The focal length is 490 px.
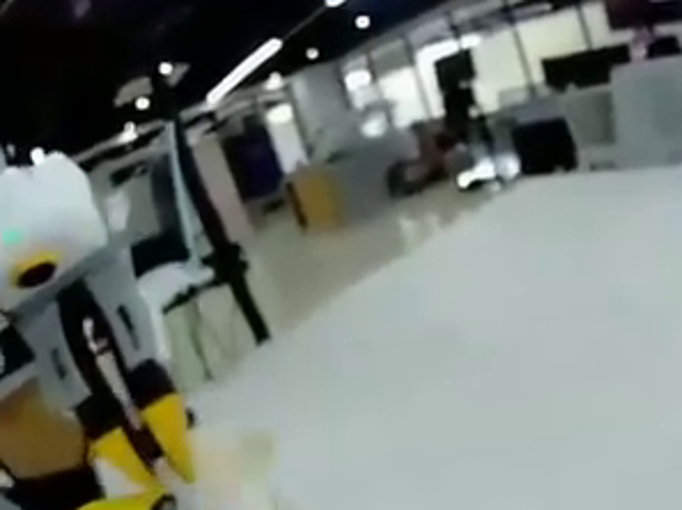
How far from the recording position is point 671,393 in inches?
12.70

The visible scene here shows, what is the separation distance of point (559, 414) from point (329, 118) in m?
5.689

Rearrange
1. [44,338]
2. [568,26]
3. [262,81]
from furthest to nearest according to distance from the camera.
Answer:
[262,81]
[568,26]
[44,338]

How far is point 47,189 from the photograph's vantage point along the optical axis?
206 millimetres

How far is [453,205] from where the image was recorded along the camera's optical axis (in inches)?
180.33

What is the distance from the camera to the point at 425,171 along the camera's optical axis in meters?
5.422

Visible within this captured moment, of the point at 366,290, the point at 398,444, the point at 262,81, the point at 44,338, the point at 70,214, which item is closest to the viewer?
the point at 70,214

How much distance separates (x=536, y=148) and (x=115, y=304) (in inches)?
179.59

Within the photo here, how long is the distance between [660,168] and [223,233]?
38.01 inches

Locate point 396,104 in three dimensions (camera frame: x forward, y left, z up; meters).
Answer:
(5.754, -0.617, 1.840)

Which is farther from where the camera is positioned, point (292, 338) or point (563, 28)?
point (563, 28)

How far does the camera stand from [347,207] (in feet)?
17.295

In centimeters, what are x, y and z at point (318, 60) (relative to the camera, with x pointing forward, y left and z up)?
(564.4, 36.1, 235.2)

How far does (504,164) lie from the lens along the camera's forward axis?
16.226 feet

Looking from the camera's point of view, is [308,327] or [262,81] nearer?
[308,327]

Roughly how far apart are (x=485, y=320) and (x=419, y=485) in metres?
0.279

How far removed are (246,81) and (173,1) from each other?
5.361 m

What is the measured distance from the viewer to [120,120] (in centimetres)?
568.6

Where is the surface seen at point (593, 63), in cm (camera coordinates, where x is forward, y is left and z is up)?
(413.5, -240.3, 198.6)

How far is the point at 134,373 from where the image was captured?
24.7cm

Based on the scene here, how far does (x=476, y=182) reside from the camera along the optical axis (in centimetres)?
505.2

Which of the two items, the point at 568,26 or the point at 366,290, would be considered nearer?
the point at 366,290

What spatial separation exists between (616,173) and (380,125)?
4972mm
